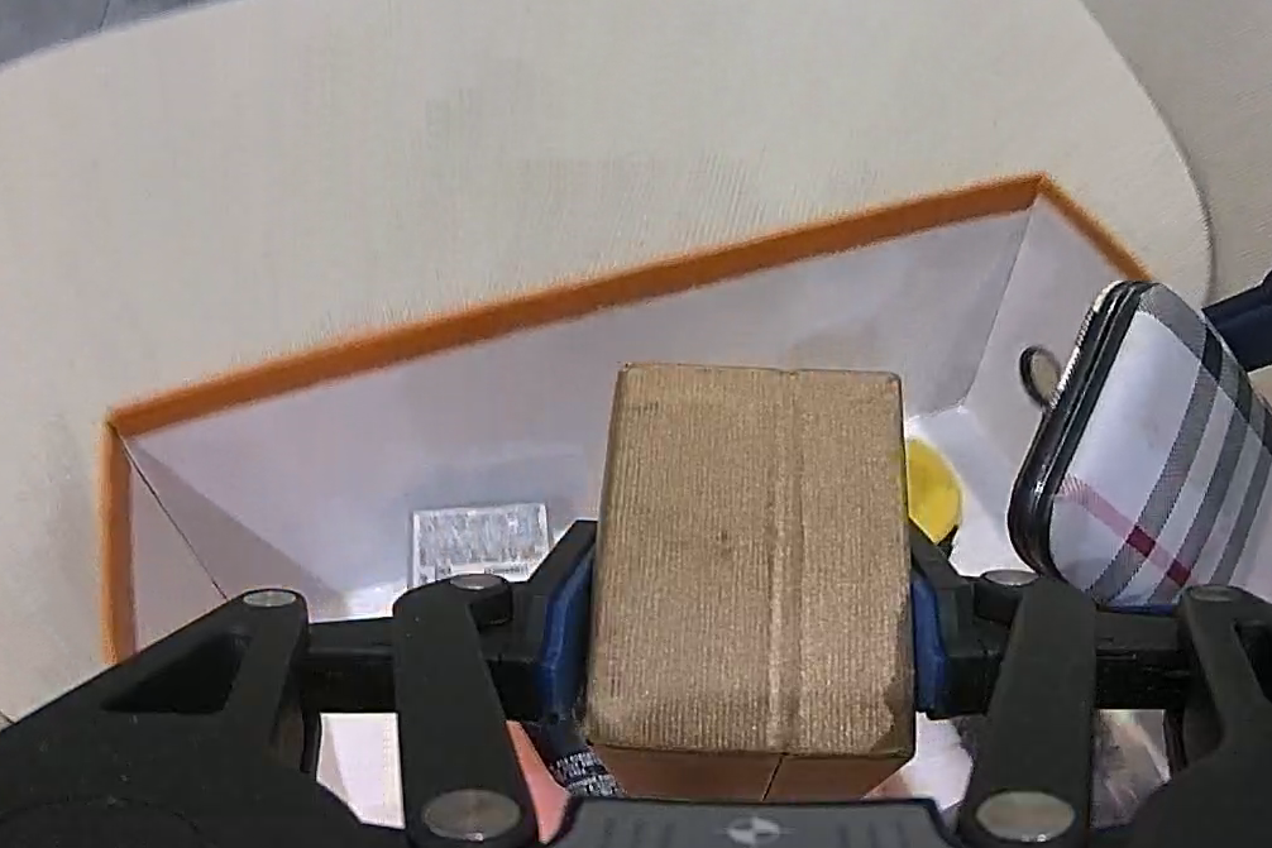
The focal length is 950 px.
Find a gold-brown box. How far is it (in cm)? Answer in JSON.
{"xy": [747, 546], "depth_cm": 11.9}
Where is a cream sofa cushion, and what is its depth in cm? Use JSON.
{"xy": [495, 129], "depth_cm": 35.3}
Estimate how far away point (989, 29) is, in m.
0.455
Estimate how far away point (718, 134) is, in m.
0.377
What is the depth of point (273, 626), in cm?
8.5
